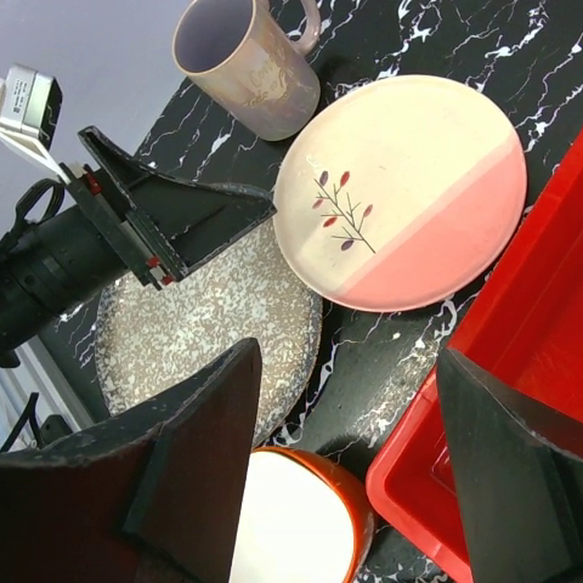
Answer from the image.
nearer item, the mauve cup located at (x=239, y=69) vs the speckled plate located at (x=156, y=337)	the mauve cup
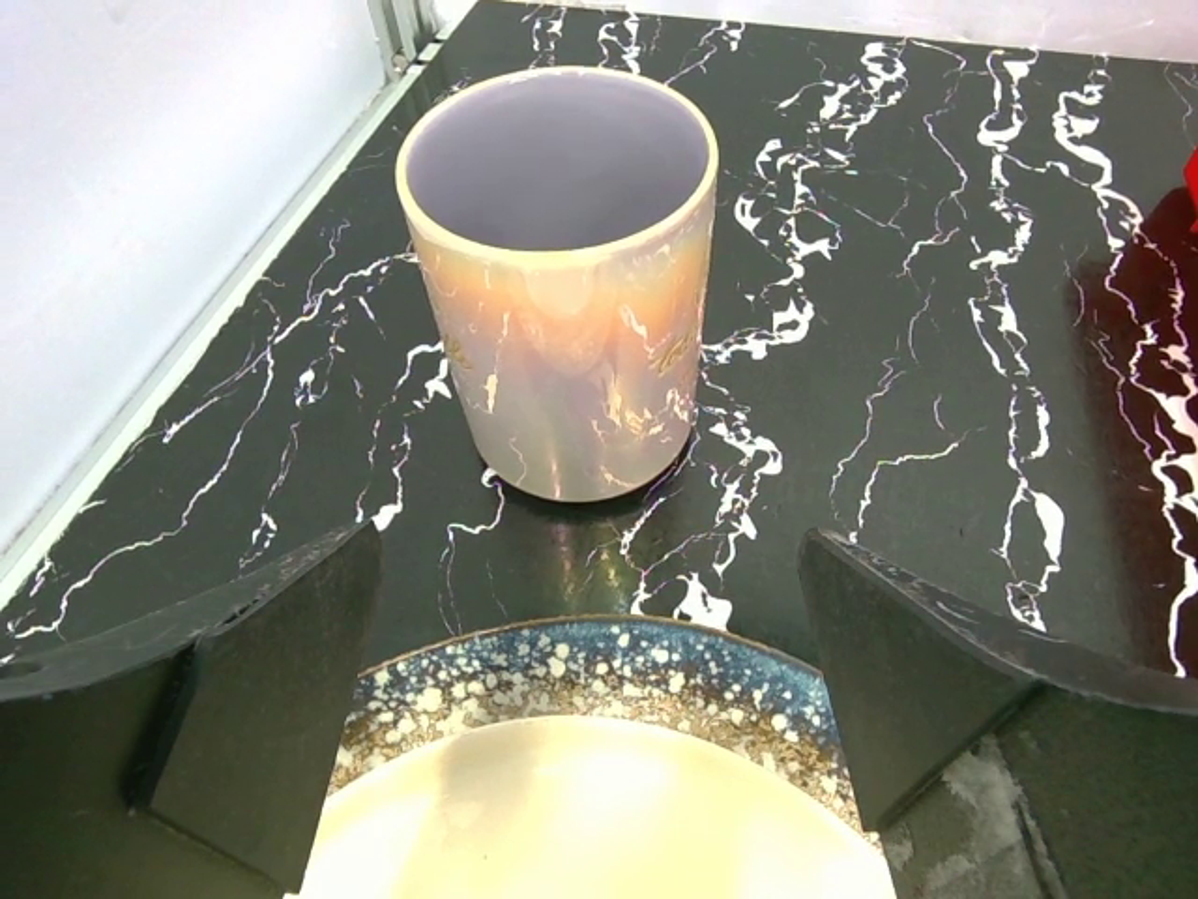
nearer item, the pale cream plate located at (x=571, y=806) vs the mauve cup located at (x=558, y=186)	the pale cream plate
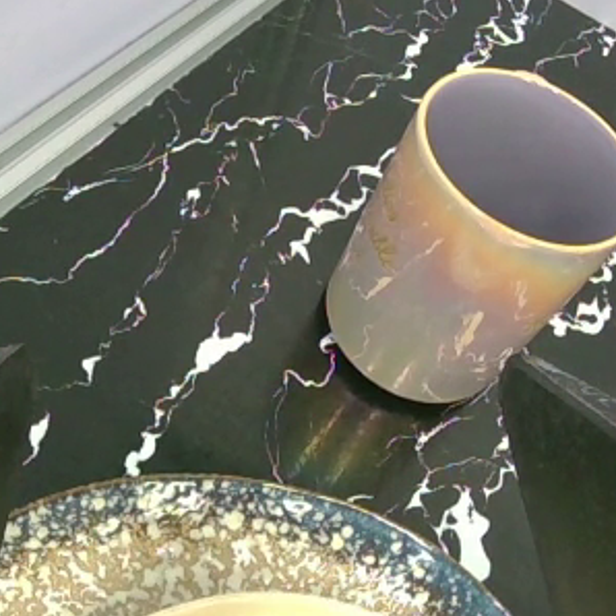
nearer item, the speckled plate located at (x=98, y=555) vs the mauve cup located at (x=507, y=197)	the speckled plate
